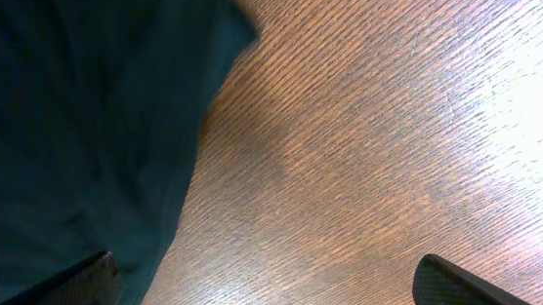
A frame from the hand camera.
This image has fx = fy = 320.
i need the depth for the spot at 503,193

approx. 15.2 cm

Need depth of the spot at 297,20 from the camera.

approx. 13.8 cm

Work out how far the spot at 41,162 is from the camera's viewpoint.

approx. 19.0 cm

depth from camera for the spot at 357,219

approx. 17.0 cm

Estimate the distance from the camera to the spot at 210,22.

approx. 14.3 cm

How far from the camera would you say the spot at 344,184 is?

approx. 16.4 cm

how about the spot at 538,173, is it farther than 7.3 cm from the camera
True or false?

true

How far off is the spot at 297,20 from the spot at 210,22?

approx. 3.9 cm

